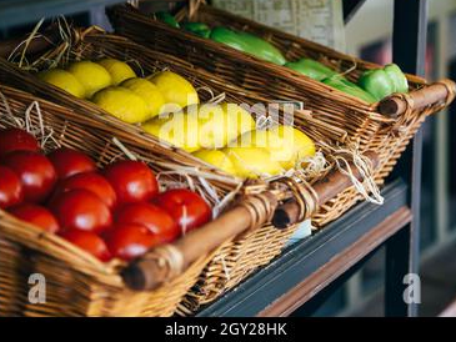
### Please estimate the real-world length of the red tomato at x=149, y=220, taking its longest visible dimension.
~0.2 feet

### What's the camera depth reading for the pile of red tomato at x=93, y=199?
~5.0 feet

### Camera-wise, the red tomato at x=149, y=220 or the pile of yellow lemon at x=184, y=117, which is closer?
the red tomato

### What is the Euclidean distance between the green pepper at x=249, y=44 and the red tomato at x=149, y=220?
~1.9 feet

